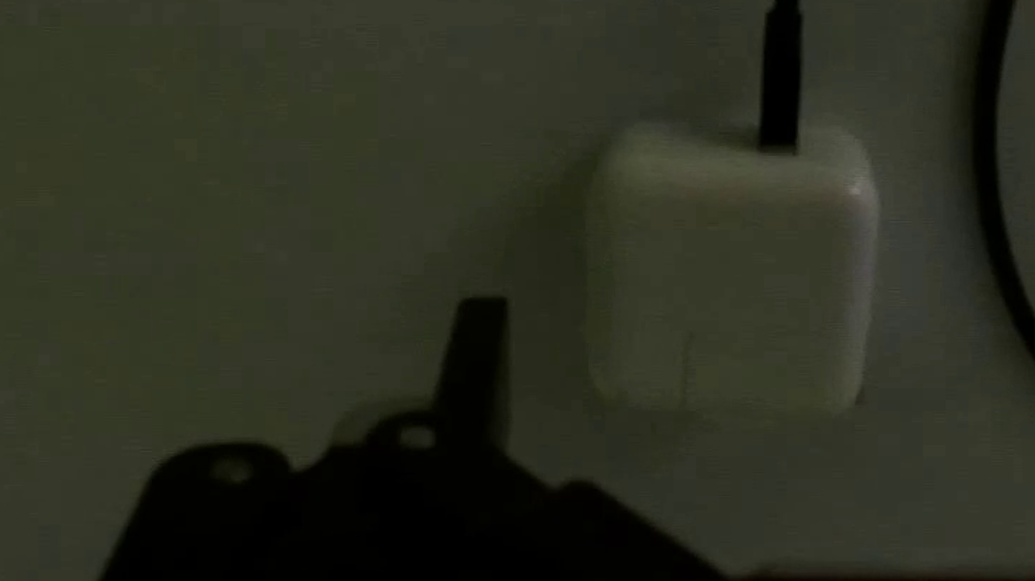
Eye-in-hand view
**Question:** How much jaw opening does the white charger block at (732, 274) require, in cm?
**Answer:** 4.4 cm

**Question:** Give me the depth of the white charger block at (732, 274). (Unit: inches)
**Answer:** 6.2 in

